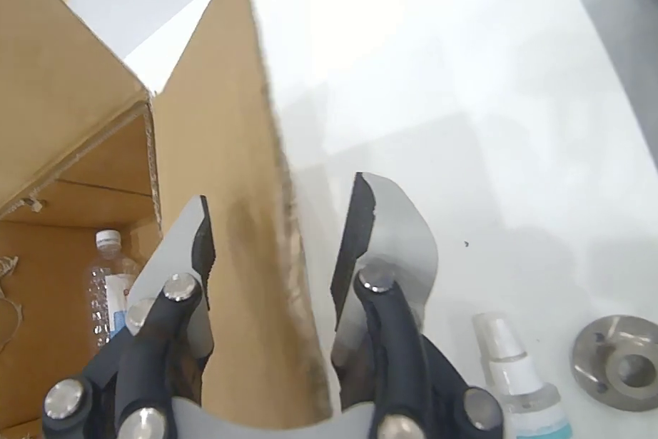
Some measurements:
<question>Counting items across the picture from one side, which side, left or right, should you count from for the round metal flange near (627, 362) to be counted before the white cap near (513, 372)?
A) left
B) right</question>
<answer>B</answer>
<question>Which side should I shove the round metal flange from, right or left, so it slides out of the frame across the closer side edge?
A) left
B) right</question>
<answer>A</answer>
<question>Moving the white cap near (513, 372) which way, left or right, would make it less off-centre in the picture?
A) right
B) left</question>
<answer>B</answer>
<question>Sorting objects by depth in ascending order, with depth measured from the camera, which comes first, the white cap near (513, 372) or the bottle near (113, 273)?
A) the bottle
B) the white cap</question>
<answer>B</answer>
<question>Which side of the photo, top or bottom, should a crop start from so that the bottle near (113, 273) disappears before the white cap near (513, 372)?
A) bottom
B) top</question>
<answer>B</answer>
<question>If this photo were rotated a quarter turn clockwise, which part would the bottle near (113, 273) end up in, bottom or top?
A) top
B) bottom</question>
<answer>A</answer>
